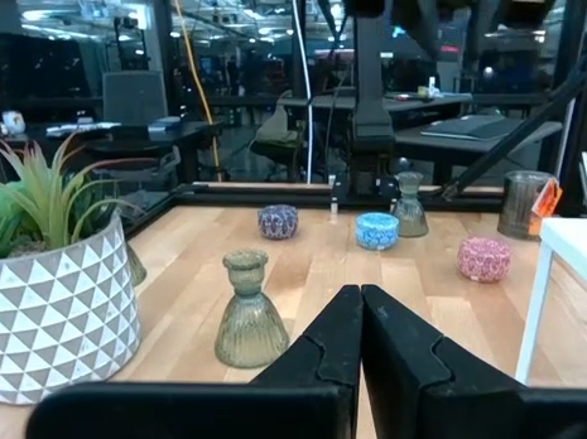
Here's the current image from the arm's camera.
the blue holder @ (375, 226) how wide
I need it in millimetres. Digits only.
58
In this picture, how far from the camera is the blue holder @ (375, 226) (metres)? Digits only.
0.588
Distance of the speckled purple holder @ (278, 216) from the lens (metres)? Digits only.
0.629
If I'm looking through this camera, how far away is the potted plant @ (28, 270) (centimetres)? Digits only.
28.2
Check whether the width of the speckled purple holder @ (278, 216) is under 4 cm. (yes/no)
no
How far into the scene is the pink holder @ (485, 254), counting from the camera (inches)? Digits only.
19.5
